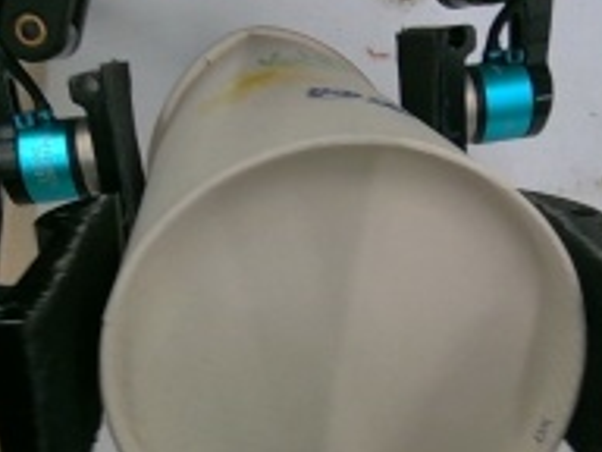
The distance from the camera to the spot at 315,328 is 0.08 meters.
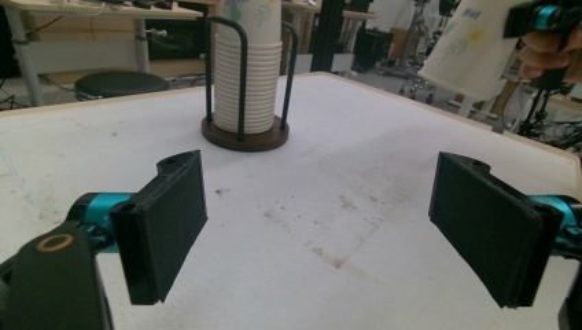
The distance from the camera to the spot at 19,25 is 1.37 meters.
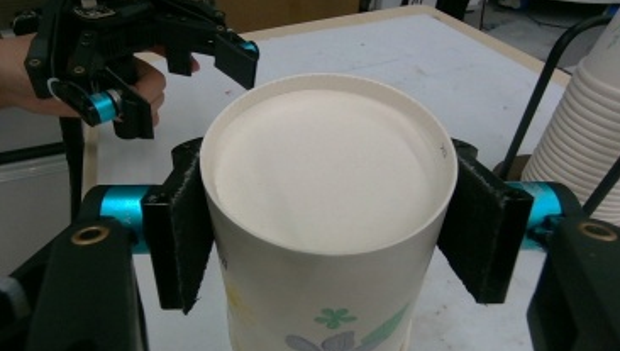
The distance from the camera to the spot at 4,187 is 1.14 meters.
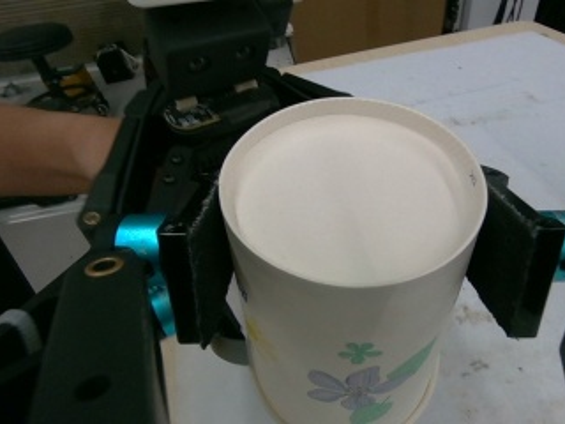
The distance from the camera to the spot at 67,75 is 1.97 meters.
